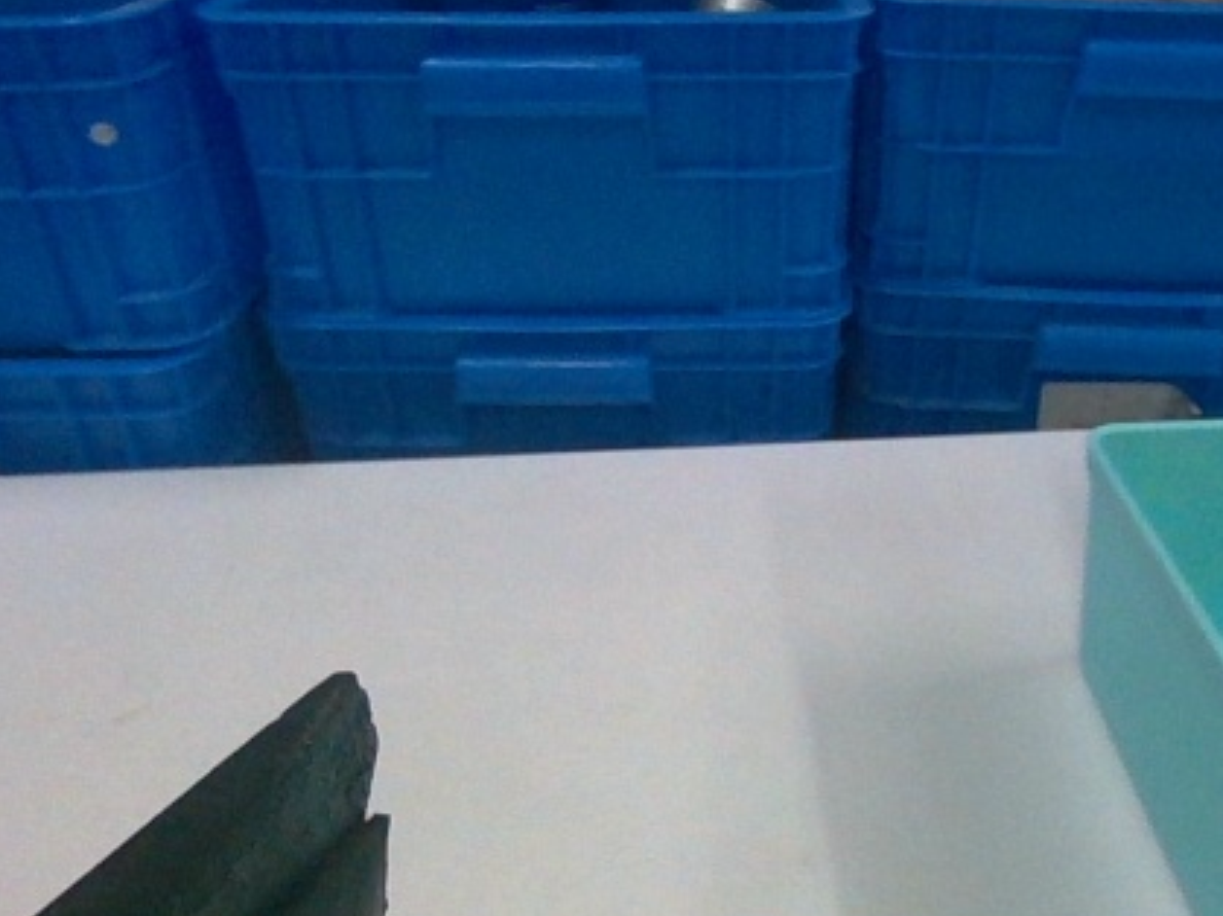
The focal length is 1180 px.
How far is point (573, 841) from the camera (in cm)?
39.5
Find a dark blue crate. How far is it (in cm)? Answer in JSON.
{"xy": [1058, 144], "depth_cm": 62.2}
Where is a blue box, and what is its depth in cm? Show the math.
Position in the image: (640, 153)
Edge pixels: (240, 106), (850, 106)
Size in pixels = 850 - 240 = 610 px
Actual size: about 29.3 cm
Distance from the camera = focal length * actual size / size in pixels = 1180 * 29.3 / 610 = 56.7 cm
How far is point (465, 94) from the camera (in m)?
0.55
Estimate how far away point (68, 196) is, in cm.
53.4
